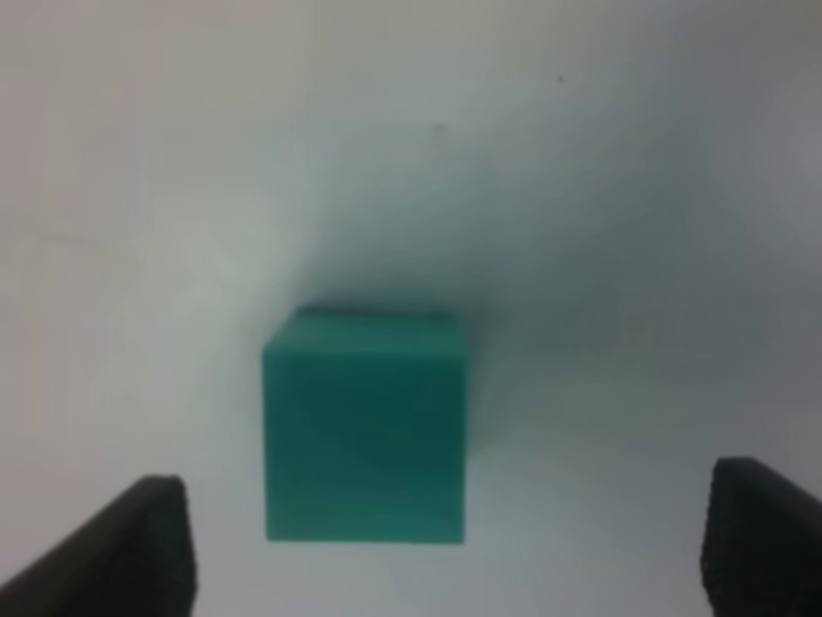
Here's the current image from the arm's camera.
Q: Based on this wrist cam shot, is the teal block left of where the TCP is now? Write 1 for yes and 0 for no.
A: 1
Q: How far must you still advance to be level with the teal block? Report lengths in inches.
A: ~1.3 inches
